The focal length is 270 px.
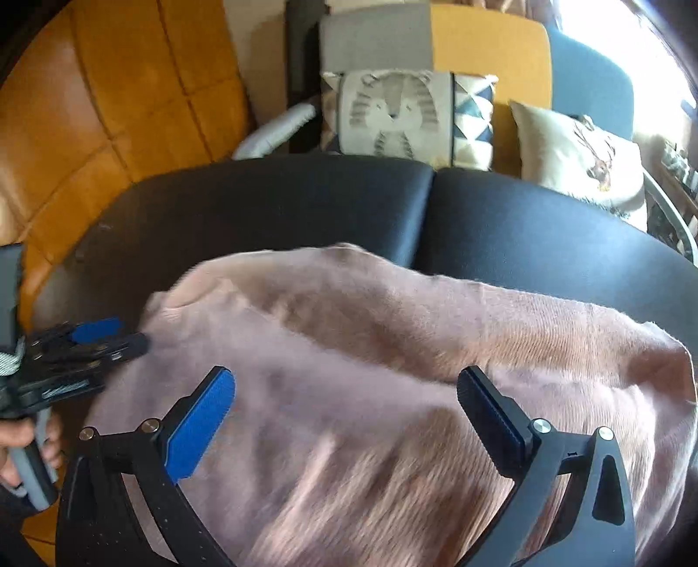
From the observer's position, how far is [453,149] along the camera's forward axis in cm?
59.4

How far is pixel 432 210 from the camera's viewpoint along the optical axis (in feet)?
0.886

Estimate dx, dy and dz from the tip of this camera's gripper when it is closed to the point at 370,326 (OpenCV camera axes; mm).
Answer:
(14, -16, 20)

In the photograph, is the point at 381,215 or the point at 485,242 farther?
the point at 381,215

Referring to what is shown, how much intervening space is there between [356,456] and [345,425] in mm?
16

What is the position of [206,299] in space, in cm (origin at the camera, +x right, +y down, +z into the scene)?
(-11.0, 0.8, 19.4)

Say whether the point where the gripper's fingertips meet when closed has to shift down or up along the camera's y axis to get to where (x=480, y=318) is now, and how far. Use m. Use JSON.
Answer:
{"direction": "up", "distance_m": 0.021}

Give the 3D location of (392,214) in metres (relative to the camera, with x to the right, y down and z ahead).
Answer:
(0.051, -0.079, 0.270)

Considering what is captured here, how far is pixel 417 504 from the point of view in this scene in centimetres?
8.1

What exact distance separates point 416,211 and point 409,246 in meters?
0.054

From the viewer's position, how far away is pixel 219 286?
20.2cm

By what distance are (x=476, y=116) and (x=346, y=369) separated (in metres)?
0.729

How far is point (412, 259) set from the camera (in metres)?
0.233

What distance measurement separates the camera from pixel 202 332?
6.53 inches

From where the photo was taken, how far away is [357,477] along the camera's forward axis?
0.304 ft

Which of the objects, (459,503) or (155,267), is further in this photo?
(155,267)

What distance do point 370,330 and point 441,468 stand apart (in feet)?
0.274

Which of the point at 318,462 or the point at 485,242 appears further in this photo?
the point at 485,242

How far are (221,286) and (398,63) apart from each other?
0.820 meters

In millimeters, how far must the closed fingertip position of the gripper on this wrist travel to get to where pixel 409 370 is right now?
33

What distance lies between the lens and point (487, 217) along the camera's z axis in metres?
0.250

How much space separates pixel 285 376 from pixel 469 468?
0.100 metres

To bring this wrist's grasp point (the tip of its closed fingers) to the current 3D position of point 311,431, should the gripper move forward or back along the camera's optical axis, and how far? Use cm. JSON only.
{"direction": "back", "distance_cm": 2.2}

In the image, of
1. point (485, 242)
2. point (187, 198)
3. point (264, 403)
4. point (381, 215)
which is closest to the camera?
point (264, 403)

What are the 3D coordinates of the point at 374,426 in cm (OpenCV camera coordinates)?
(1.3, 5.9, 10.5)

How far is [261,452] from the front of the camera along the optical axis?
105 mm

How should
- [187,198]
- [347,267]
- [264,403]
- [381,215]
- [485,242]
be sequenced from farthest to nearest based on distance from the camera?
[187,198] → [381,215] → [485,242] → [347,267] → [264,403]
